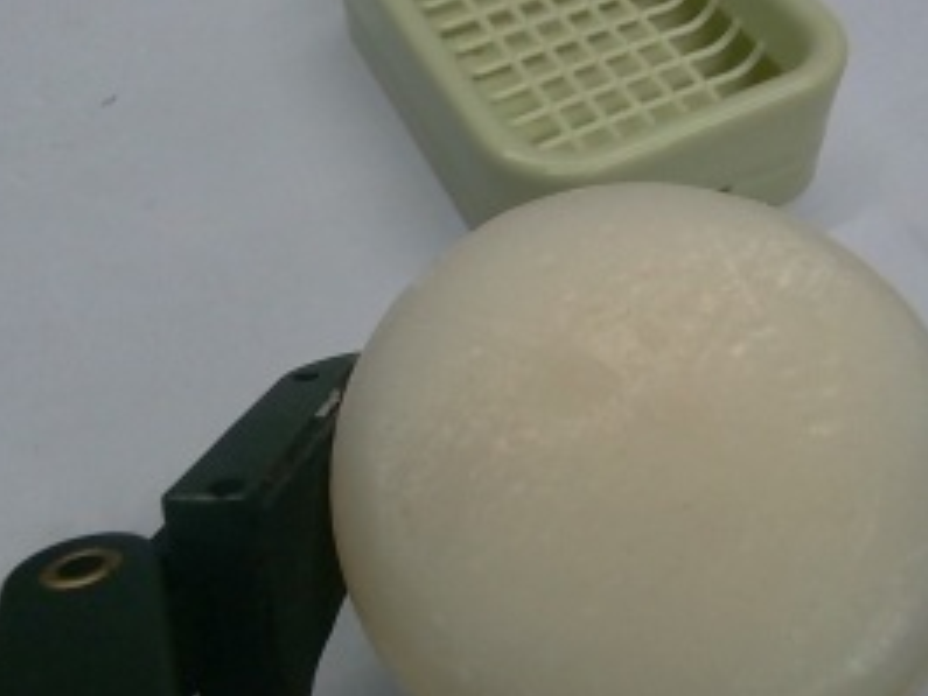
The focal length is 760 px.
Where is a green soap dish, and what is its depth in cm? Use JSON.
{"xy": [586, 61], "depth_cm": 17.9}
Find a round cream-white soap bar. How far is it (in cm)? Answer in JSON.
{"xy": [656, 456], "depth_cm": 6.6}
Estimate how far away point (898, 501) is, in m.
0.066
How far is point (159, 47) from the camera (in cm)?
20.6
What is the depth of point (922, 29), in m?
0.212
